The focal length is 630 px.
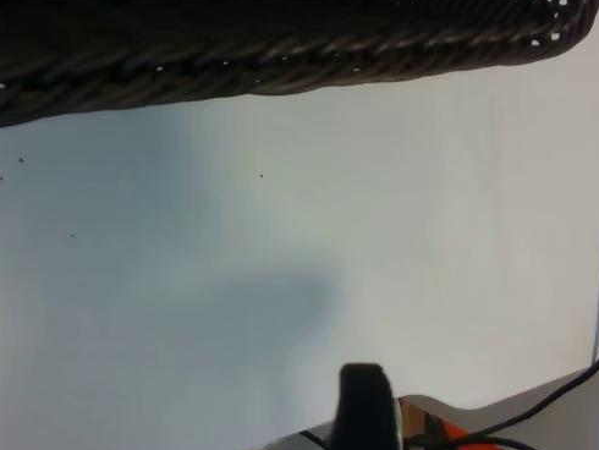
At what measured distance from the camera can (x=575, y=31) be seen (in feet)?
0.888

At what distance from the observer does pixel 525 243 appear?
17.12 inches

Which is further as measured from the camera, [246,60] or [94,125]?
[94,125]

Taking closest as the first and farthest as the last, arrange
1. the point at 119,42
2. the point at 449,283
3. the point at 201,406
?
the point at 119,42 → the point at 201,406 → the point at 449,283

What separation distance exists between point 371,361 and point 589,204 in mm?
204

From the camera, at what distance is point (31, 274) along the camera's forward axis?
27.4 centimetres

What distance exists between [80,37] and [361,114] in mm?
186

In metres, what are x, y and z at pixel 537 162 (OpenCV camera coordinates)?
(0.156, -0.042, 0.422)

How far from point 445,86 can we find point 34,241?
23.7 cm

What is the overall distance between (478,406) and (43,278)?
0.307m

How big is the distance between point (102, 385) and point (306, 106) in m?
0.169

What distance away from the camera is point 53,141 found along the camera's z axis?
0.266 m

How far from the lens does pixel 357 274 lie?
367 millimetres

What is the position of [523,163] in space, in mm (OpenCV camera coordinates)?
(145, -40, 416)

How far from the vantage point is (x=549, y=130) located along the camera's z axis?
421 mm

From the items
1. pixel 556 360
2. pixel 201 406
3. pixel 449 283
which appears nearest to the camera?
pixel 201 406

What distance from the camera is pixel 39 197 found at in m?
0.268

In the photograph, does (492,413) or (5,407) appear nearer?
(5,407)

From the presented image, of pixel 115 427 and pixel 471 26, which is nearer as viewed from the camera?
pixel 471 26

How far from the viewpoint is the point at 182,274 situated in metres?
0.311

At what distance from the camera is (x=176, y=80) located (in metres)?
0.187

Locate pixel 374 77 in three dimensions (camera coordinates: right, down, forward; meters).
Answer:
(0.026, -0.052, 0.221)

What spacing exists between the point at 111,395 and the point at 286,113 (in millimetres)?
161
